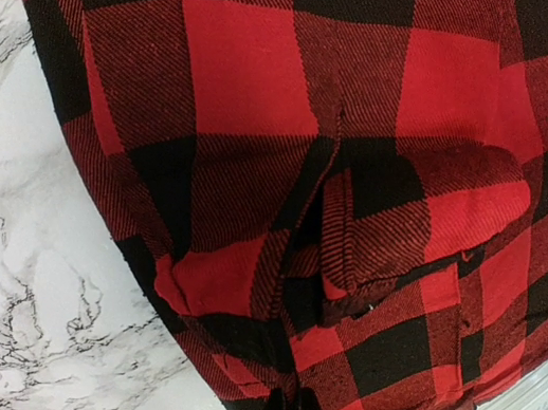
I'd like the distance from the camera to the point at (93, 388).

12.8 cm

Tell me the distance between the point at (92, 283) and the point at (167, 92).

7.2 cm

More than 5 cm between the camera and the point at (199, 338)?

yes

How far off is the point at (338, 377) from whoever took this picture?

14.1 cm

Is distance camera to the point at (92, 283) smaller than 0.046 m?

no

